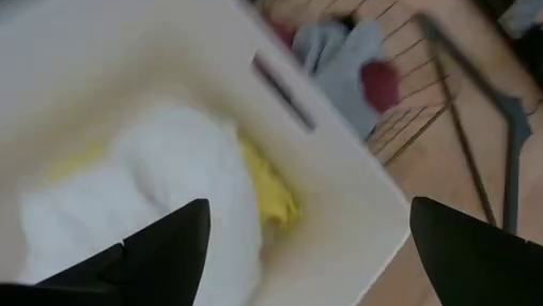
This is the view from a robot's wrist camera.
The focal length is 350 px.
Prompt: Guess how far the spot at pixel (369, 80) is from the lens. Measure in centimeters.
Response: 42.9 centimeters

Prompt: Give me the depth of the spot at pixel (367, 258). Measure in centimeters.
Response: 27.5 centimeters

Prompt: Next, the distance between the spot at pixel (367, 258) and the spot at pixel (472, 194). Measure in centimeters.
Response: 37.8 centimeters

